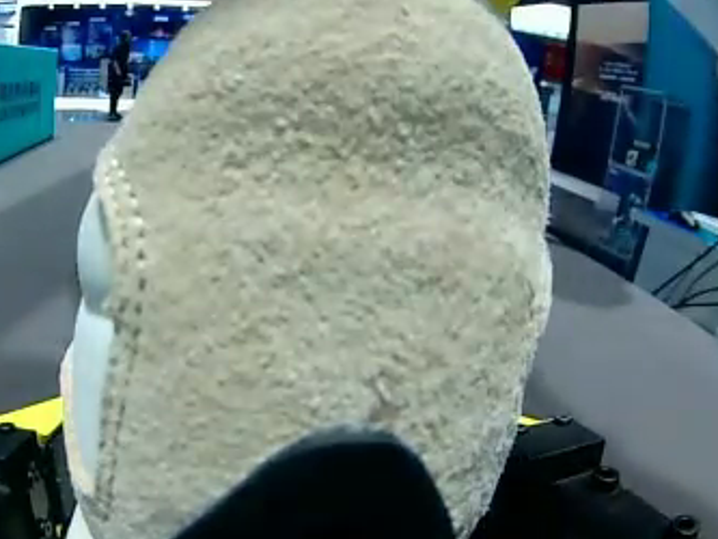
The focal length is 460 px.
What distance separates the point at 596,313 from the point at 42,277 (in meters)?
0.344

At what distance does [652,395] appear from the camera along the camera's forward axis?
0.646 feet

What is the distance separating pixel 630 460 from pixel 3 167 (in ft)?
1.877

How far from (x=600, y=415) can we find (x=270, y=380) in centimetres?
18.6

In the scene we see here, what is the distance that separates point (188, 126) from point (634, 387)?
24.1 centimetres

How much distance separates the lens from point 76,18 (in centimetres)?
382.9

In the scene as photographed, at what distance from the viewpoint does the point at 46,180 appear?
354 mm

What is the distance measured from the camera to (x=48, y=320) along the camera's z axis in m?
0.167

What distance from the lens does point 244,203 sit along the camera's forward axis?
0.046 metres

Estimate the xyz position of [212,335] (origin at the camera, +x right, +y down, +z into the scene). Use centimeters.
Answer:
(-1.5, 0.7, 4.6)

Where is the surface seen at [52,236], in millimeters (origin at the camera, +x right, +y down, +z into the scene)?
(-195, -19, 246)

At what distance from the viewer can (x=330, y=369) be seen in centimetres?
4.8

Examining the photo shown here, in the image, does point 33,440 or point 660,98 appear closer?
point 33,440

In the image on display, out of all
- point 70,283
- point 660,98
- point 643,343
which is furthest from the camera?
point 660,98

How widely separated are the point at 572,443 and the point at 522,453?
0.036ft

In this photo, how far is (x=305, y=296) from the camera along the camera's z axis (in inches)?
1.87

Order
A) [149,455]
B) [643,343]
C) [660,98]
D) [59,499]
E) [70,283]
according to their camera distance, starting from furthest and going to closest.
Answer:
[660,98], [643,343], [70,283], [59,499], [149,455]

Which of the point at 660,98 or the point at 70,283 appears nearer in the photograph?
the point at 70,283

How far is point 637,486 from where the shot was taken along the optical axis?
0.447 ft

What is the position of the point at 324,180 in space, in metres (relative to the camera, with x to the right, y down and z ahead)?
(-0.004, -0.010, 0.048)

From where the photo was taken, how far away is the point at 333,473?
0.152ft

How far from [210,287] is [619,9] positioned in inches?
147.97

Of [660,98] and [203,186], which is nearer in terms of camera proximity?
[203,186]
